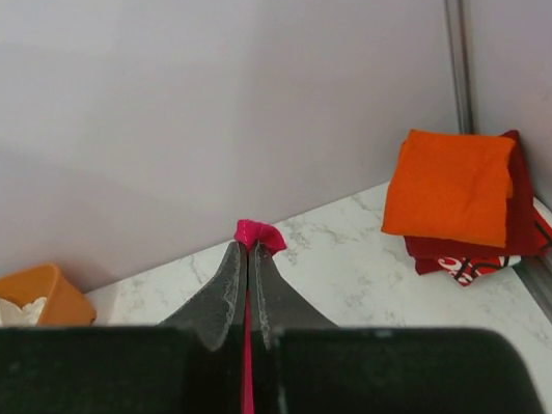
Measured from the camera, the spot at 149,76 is 27 inches away.
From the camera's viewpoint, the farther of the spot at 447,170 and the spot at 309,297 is the spot at 309,297.
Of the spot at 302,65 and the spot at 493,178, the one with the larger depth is the spot at 302,65.
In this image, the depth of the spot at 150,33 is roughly 25 inches.
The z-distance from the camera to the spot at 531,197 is 25 inches.
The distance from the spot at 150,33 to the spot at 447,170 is 20 inches.
